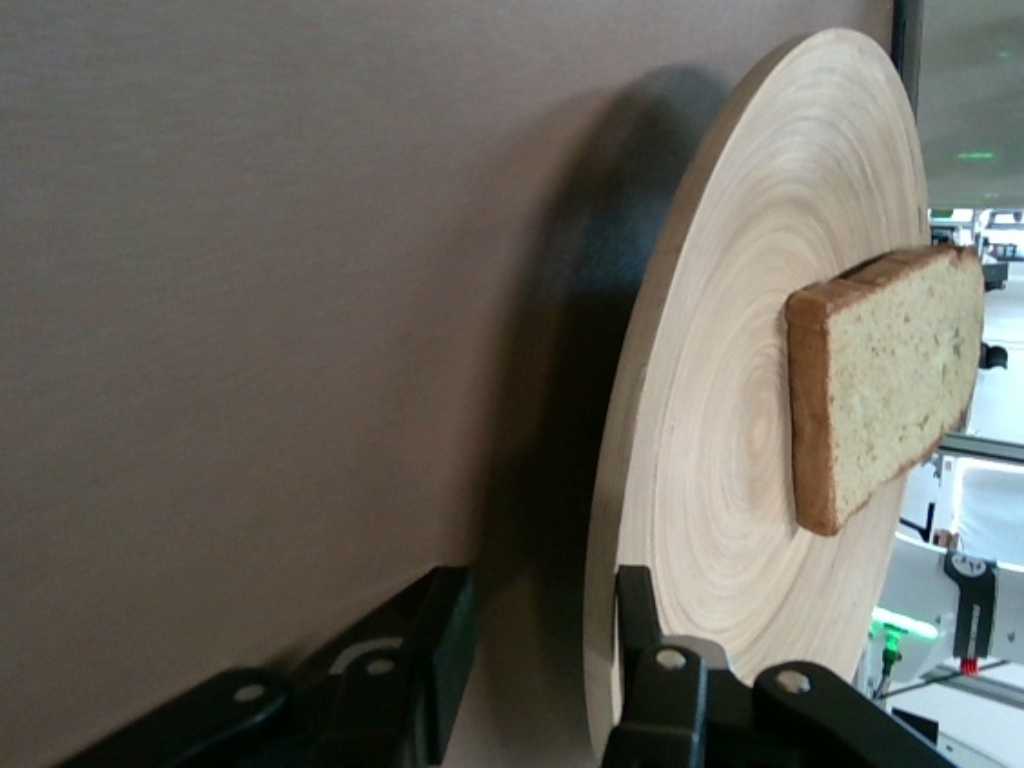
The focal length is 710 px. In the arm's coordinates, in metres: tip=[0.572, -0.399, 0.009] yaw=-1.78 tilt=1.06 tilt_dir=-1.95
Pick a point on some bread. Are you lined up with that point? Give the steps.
Bread: at (881, 336)
Going straight down, the gripper lands at: (499, 591)
Gap right in the picture ≈ 0.228 m
Gap up in the picture ≈ 0.019 m
Picture right, in the arm's axes = (cos(yaw), sin(yaw)) = (cos(-1.78), sin(-1.78)) = (-0.208, -0.978)
Picture up, in the arm's axes = (-sin(yaw), cos(yaw)) = (0.978, -0.208)
Move = gap right × picture right + gap up × picture up = 0.228 × (-0.208, -0.978) + 0.019 × (0.978, -0.208) = (-0.029, -0.227) m
Target = tip + move = (0.572, -0.399) + (-0.029, -0.227) = (0.543, -0.626) m
Distance to move = √((-0.029)² + (-0.227)²) = 0.229 m
Lined up (within 0.02 m)? 0.229 ≥ 0.02, so no
